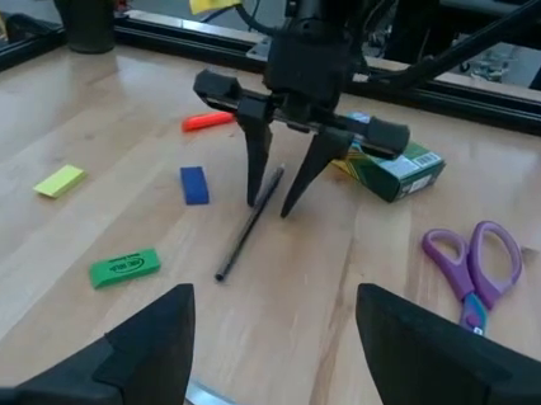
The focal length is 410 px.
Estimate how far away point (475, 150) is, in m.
0.481
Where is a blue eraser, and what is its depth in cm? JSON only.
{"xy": [193, 182], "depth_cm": 37.8}
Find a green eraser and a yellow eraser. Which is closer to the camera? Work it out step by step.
Green eraser: pixel (114, 271), depth ≈ 29.1 cm
Yellow eraser: pixel (69, 175), depth ≈ 37.1 cm
Comparison: 29.1 < 37.1
Closer to the camera: green eraser
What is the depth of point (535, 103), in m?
0.559
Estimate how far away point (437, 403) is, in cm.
7.1
